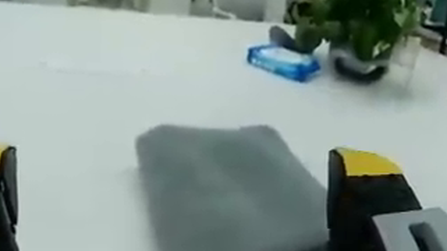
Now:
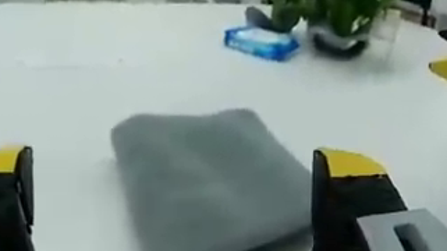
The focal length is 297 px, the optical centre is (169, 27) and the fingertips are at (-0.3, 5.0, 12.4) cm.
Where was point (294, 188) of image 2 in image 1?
[311, 205]
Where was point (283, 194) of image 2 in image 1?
[301, 211]
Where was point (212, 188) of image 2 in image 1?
[233, 201]
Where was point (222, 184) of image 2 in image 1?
[243, 198]
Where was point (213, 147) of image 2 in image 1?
[236, 161]
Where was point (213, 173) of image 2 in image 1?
[235, 187]
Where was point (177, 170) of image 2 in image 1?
[200, 182]
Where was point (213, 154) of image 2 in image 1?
[235, 168]
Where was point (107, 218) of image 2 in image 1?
[128, 225]
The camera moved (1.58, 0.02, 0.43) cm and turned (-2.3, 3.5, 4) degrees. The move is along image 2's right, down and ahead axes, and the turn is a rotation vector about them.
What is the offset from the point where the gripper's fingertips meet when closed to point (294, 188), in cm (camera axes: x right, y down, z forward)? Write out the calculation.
In image 1: (311, 205)
Lens distortion: too large to triangulate
Estimated depth ≈ 22.9 cm
Right of the camera ≈ 11.6 cm
Down from the camera ≈ 15.0 cm
Offset = (right, down, depth) - fingertips = (11.6, 15.0, 22.9) - (-0.3, 5.0, 12.4) = (11.9, 10.0, 10.5) cm
If I closed now, would that point be between the fingertips? no
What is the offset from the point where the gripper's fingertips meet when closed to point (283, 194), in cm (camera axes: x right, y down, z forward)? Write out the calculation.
In image 1: (301, 211)
Lens distortion: too large to triangulate
Estimated depth ≈ 22.3 cm
Right of the camera ≈ 10.3 cm
Down from the camera ≈ 15.1 cm
Offset = (right, down, depth) - fingertips = (10.3, 15.1, 22.3) - (-0.3, 5.0, 12.4) = (10.6, 10.1, 9.9) cm
If I closed now, would that point be between the fingertips? no
